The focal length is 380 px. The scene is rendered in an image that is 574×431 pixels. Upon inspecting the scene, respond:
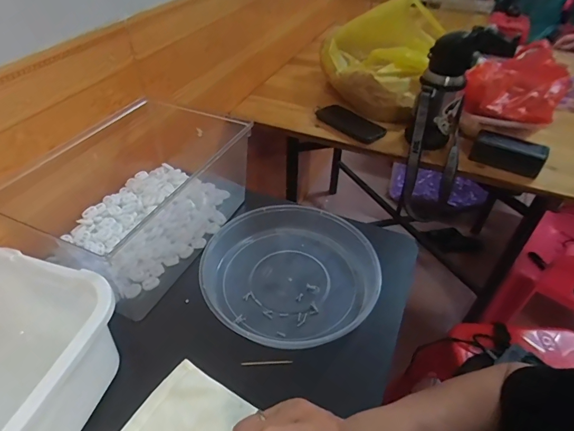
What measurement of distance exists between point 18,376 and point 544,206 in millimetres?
1164

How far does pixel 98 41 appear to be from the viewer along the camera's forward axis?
1.812ft

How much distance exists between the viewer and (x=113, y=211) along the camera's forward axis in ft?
1.916

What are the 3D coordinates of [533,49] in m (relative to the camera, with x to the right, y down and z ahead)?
(0.565, -0.380, 0.867)

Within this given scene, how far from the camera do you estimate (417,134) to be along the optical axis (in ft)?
2.529

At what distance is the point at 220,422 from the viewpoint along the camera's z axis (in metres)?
0.390

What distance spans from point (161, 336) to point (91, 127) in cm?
31.7

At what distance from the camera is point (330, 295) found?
1.696 ft

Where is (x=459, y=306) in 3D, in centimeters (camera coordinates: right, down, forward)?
(65.4, 34.2, 143.3)

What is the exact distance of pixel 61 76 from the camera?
0.499 metres

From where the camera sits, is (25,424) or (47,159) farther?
(47,159)

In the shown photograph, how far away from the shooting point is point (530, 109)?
763 mm

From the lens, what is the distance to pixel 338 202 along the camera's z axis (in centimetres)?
194.1

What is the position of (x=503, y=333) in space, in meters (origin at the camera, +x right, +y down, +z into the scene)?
(0.444, 0.242, 0.776)

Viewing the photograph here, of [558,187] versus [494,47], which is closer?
[558,187]

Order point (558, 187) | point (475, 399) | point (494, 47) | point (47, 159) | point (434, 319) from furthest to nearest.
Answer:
point (434, 319)
point (494, 47)
point (558, 187)
point (47, 159)
point (475, 399)

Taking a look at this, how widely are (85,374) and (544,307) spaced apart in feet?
4.220

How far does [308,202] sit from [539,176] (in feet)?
4.227

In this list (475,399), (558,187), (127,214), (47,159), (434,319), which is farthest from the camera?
(434,319)

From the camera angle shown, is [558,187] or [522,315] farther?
[522,315]

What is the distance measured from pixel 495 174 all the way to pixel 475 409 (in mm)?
547

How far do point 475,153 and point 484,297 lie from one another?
2.136 feet

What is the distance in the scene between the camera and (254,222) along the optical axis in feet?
1.955
